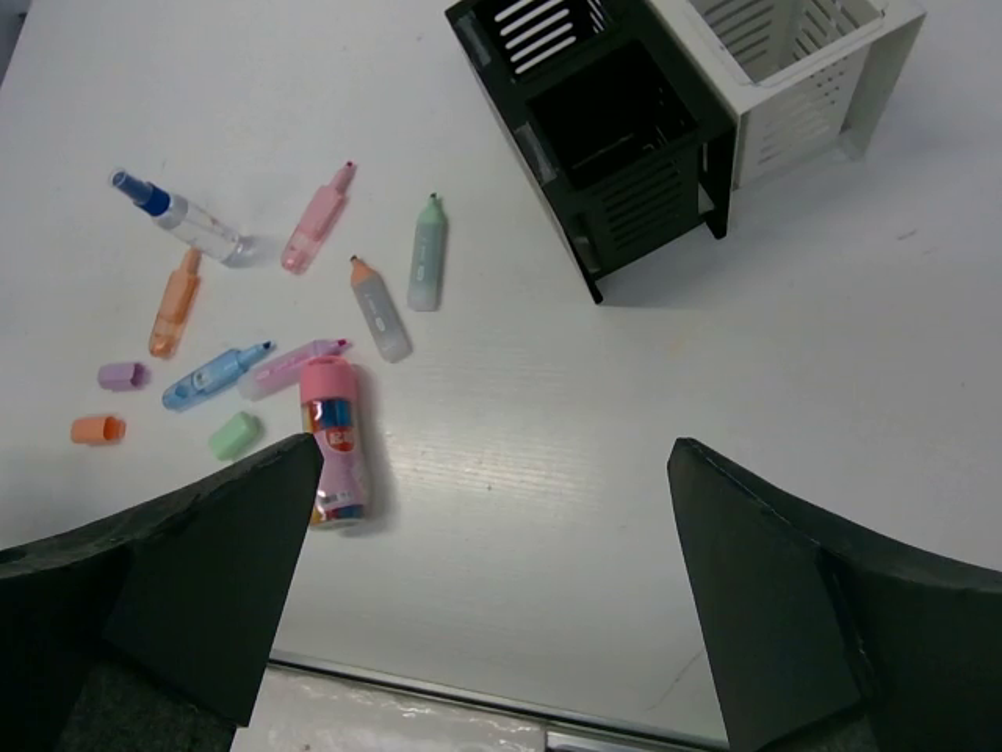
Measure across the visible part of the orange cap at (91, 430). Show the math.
Actual size ~ 4.6 cm
Endpoints: (71, 430), (124, 430)
Size in pixels = 124 - 71 = 53 px
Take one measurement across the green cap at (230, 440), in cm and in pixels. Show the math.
Actual size ~ 4.4 cm
Endpoints: (215, 454), (256, 418)
Size in pixels = sqrt((256 - 215)**2 + (454 - 418)**2) = 55 px
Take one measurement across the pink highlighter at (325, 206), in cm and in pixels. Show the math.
Actual size ~ 11.2 cm
Endpoints: (289, 269), (352, 162)
Size in pixels = sqrt((352 - 289)**2 + (269 - 162)**2) = 124 px
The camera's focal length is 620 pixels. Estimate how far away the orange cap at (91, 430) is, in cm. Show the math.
Depth = focal length * actual size / size in pixels = 620 * 4.6 / 53 = 53.8 cm
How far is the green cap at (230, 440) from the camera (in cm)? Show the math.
Depth = focal length * actual size / size in pixels = 620 * 4.4 / 55 = 49.6 cm
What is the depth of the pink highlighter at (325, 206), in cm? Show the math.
Depth = focal length * actual size / size in pixels = 620 * 11.2 / 124 = 56.0 cm
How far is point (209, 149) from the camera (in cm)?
61.6
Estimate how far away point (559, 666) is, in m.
0.403
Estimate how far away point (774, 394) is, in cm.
40.9
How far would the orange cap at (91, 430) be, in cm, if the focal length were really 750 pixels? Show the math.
Depth = focal length * actual size / size in pixels = 750 * 4.6 / 53 = 65.1 cm
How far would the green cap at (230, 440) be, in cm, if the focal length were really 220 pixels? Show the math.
Depth = focal length * actual size / size in pixels = 220 * 4.4 / 55 = 17.6 cm
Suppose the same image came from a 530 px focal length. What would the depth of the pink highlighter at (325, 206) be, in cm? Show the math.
Depth = focal length * actual size / size in pixels = 530 * 11.2 / 124 = 47.9 cm
